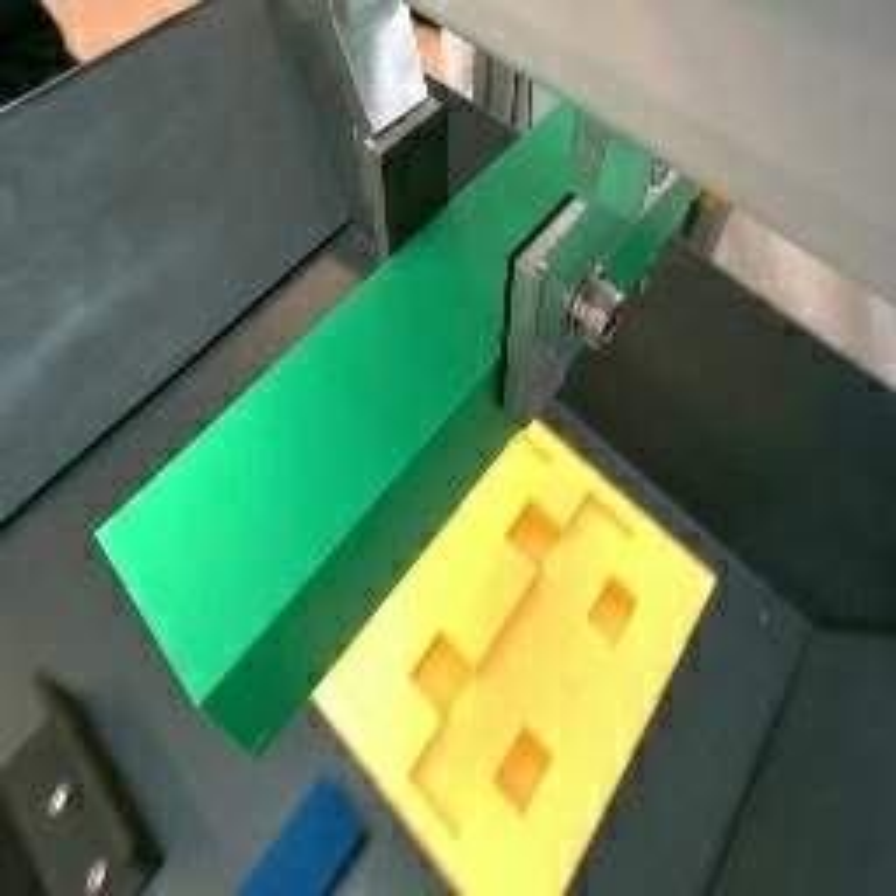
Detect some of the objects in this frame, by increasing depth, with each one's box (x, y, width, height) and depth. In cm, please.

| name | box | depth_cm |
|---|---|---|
| blue block | [242, 780, 122, 116] | 32.9 |
| yellow plastic board | [315, 424, 399, 472] | 36.1 |
| black metal bracket | [0, 676, 161, 220] | 36.1 |

